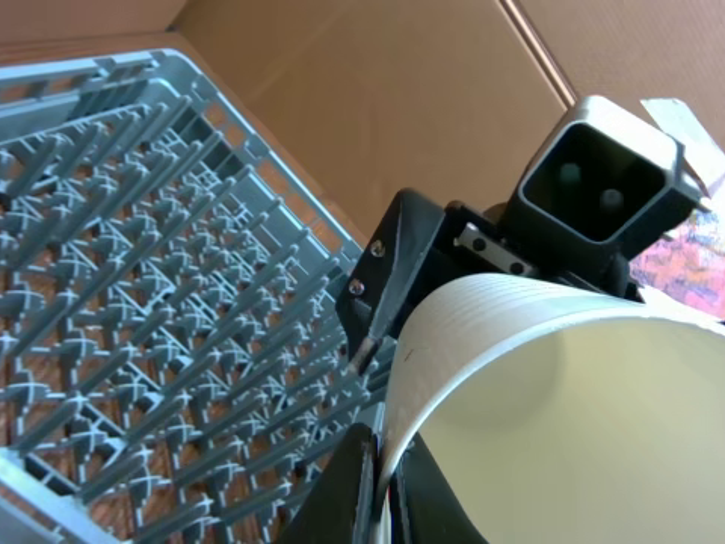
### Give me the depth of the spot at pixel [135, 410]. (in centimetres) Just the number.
41.1

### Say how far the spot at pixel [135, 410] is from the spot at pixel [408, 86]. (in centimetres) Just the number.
65.5

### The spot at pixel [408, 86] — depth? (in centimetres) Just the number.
83.0

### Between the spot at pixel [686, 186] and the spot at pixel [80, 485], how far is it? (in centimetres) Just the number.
40.0

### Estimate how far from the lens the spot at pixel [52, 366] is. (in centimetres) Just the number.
38.1

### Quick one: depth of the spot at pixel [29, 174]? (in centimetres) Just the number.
42.3

